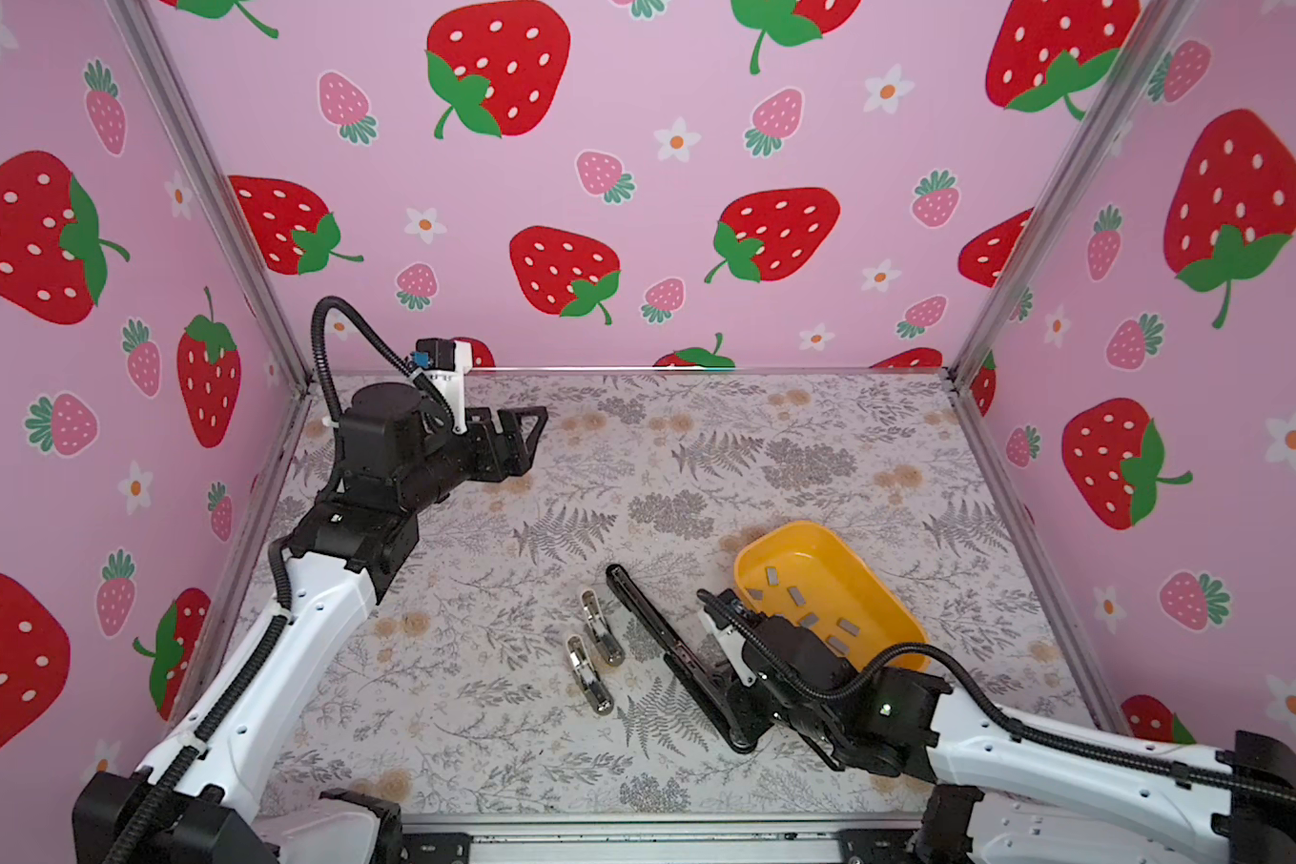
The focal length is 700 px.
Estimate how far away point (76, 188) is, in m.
0.745
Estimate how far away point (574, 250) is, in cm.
109.2
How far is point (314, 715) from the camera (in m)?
0.860
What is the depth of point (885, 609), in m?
0.900
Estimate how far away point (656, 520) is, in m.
1.048
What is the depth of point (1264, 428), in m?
0.697
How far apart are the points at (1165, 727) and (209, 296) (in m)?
1.365
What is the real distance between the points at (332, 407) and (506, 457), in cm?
18.6
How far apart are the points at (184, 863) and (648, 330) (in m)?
0.966
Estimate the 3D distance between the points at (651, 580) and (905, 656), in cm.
41.3
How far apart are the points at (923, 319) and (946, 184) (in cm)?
25.1
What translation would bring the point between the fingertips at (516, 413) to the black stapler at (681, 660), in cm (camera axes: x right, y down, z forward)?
19.6, 30.9, 11.3
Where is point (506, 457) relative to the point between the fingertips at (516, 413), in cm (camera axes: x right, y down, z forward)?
0.0, 4.6, -8.0
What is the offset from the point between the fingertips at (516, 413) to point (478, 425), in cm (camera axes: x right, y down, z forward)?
-2.4, 1.6, -10.8
